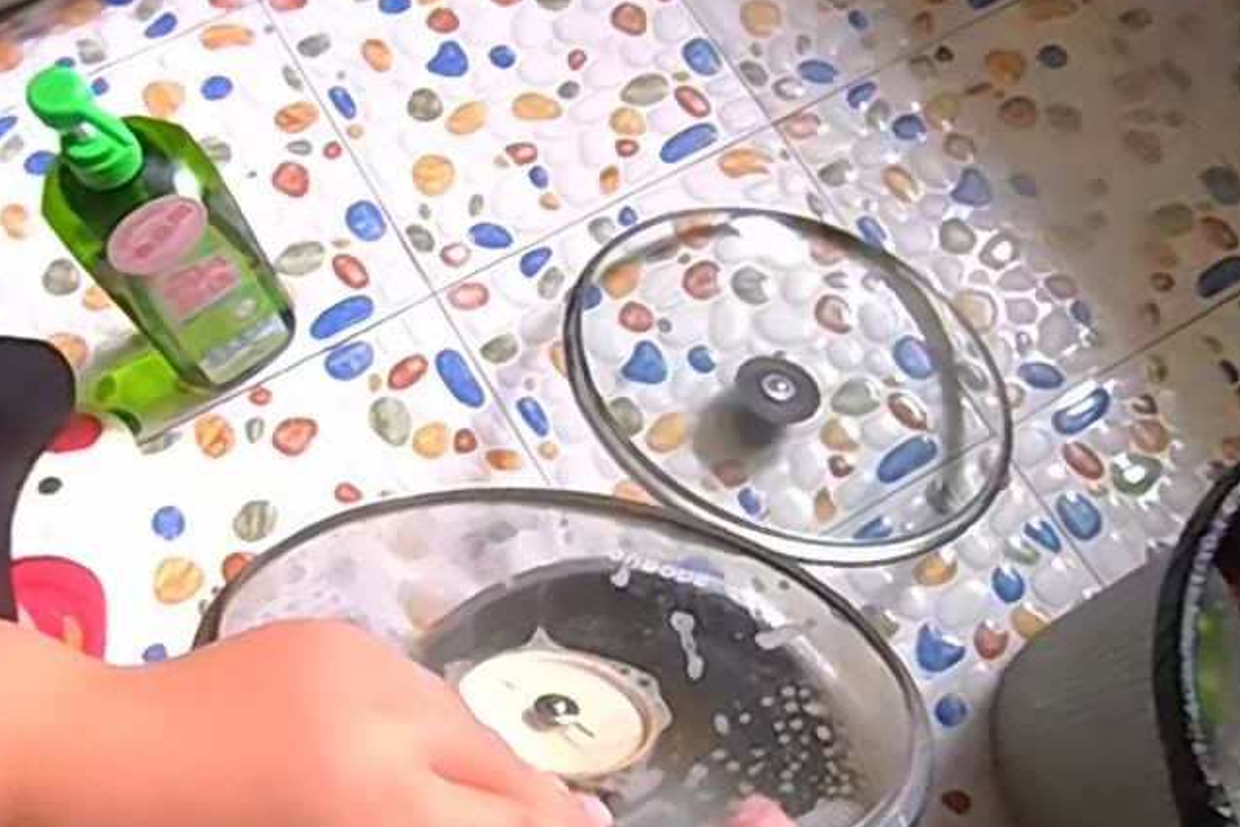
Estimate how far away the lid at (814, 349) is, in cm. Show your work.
Edge pixels: (569, 385), (1005, 385)
True size ≈ 30.4 cm
Size in the image = 1005 - 569 = 436 px
Focal length ≈ 1090 px
Depth = focal length × true size / size in the image = 1090 × 30.4 / 436 = 76.0 cm
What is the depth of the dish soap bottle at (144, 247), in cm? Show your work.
Edge pixels: (37, 72), (268, 363)
True size ≈ 22.2 cm
Size in the image = √((268 - 37)² + (363 - 72)²) = 372 px
Depth = focal length × true size / size in the image = 1090 × 22.2 / 372 = 65.0 cm
